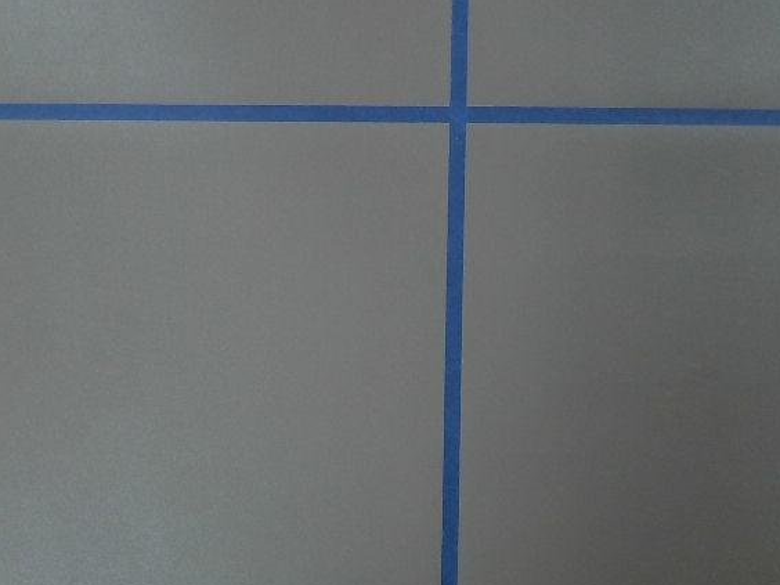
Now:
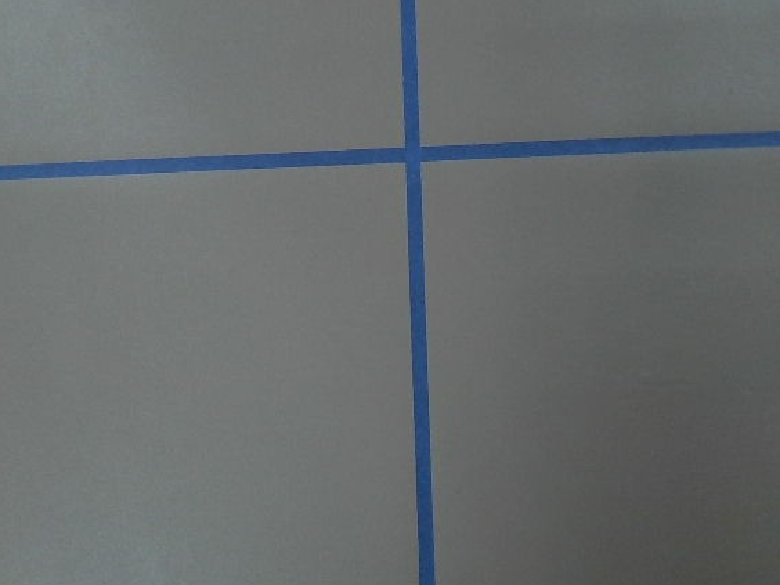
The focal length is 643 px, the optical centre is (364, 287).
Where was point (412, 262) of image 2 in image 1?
[451, 232]
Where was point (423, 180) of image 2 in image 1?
[468, 144]
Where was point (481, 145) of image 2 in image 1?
[533, 109]
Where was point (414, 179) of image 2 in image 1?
[457, 142]
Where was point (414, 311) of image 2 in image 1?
[450, 286]
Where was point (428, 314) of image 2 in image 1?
[465, 290]
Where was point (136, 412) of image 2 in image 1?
[145, 380]
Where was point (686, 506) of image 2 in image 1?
[726, 505]
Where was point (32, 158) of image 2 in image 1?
[38, 97]
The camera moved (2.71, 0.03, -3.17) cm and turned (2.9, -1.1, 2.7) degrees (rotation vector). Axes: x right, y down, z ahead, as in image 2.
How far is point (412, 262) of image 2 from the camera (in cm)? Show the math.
Same point in image 1: (451, 232)
Lens distortion: small
Without the rotation = (451, 232) rotated by (-2.9, 1.1, -2.7) degrees = (461, 260)
Disparity in x = 461 − 412 = 49 px
Pixels from centre = 461 − 364 = 97 px
Depth = (focal length × move right − pixels from centre × move ahead) ÷ disparity = (643 × 2.71 − 97 × (-3.17)) ÷ 49 = (1742.53 − (-307.49)) ÷ 49 = 2050.02 ÷ 49 = 41.8 cm
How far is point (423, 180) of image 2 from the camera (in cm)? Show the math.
Same point in image 1: (468, 144)
Lens distortion: small
Without the rotation = (468, 144) rotated by (-2.9, 1.1, -2.7) degrees = (474, 172)
Disparity in x = 474 − 423 = 51 px
Pixels from centre = 474 − 364 = 110 px
Depth = (focal length × move right − pixels from centre × move ahead) ÷ disparity = (643 × 2.71 − 110 × (-3.17)) ÷ 51 = (1742.53 − (-348.7)) ÷ 51 = 2091.23 ÷ 51 = 41.0 cm
